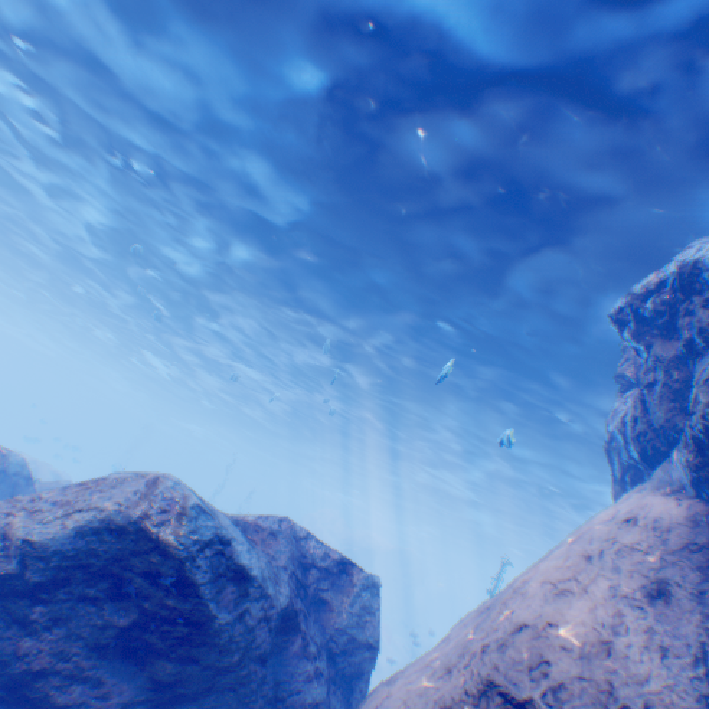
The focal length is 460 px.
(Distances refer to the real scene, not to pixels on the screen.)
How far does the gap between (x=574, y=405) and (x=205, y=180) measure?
13.1 m

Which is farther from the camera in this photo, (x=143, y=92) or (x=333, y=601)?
(x=143, y=92)

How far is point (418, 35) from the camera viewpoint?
24.3ft

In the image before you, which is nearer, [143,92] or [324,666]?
[324,666]

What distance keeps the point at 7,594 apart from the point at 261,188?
10.1 meters

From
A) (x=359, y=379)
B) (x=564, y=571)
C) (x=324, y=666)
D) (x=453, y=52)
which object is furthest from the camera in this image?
(x=359, y=379)

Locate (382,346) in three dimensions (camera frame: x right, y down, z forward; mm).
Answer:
(969, -253, 17135)

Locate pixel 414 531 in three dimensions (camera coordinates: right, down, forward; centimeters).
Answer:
(746, 2274, 5884)

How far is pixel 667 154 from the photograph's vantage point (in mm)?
7547

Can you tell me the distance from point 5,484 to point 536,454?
61.5 ft

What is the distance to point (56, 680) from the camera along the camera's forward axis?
5.32 metres

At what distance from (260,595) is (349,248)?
9.23 m

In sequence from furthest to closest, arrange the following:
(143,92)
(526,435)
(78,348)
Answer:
(78,348) → (526,435) → (143,92)

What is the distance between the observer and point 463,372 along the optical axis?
16.3 meters

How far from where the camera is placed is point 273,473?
71.9 metres

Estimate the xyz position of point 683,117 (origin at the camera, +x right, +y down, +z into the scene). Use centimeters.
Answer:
(460, -332, 703)

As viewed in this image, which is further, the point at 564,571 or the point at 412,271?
the point at 412,271

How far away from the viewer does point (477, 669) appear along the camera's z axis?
17.5 ft

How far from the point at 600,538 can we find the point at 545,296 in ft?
20.9

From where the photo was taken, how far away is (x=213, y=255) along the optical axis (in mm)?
16403

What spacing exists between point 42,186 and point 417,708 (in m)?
20.5

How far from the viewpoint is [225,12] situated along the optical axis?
327 inches

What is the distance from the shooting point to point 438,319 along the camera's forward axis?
14.0 meters
